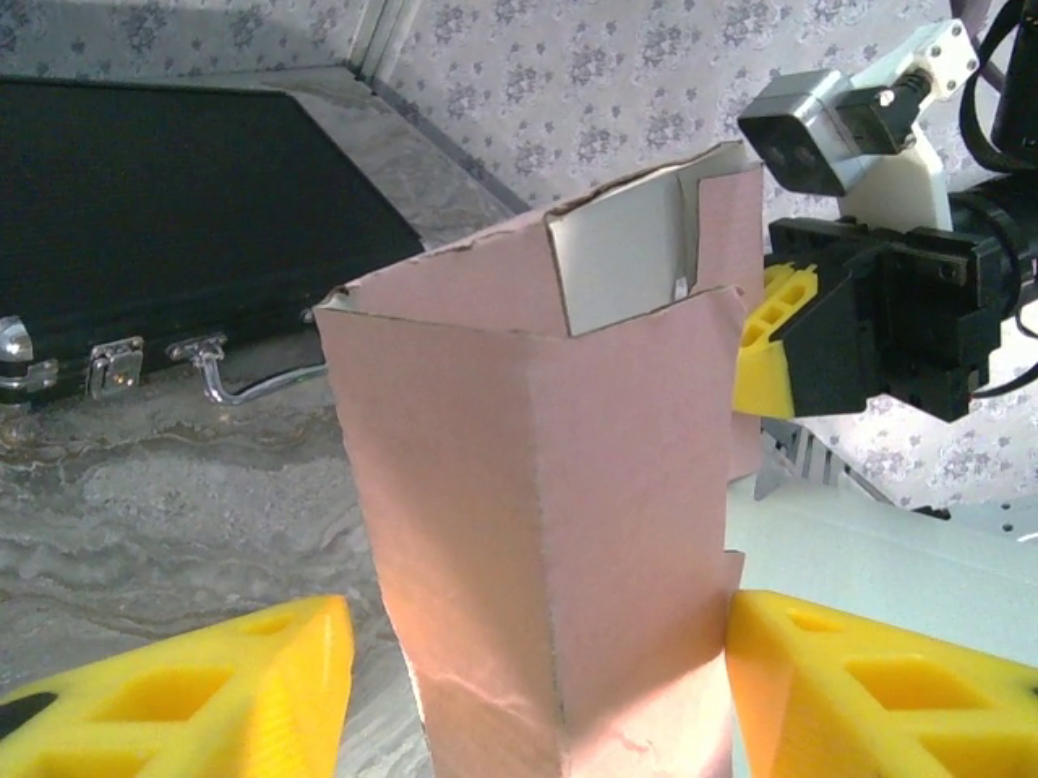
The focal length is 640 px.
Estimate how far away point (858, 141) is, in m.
0.223
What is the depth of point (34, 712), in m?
0.061
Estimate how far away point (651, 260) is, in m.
0.217
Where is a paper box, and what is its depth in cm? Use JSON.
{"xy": [531, 373], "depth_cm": 6.0}
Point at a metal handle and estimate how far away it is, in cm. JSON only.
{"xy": [203, 352], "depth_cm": 37.7}
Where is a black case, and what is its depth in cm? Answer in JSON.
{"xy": [174, 214], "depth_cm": 38.8}
